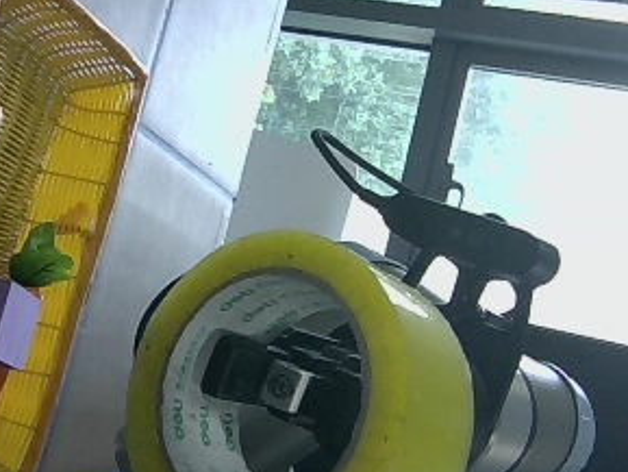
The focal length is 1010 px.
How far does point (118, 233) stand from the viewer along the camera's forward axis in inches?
43.30

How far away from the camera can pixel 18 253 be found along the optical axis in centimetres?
88.6

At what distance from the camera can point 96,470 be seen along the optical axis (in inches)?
46.56

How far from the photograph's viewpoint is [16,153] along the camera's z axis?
840 mm

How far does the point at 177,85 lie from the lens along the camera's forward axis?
1.179 m

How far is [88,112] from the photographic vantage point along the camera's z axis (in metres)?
0.915

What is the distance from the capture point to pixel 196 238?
1355 mm

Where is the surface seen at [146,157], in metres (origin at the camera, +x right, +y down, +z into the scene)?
(-0.190, -0.089, 1.136)

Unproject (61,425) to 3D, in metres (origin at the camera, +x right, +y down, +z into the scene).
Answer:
(-0.268, 0.202, 1.063)

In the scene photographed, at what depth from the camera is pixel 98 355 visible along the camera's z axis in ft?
3.656

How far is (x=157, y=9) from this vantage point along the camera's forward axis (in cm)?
108.1

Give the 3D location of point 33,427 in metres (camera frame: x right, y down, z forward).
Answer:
(-0.249, 0.171, 0.886)
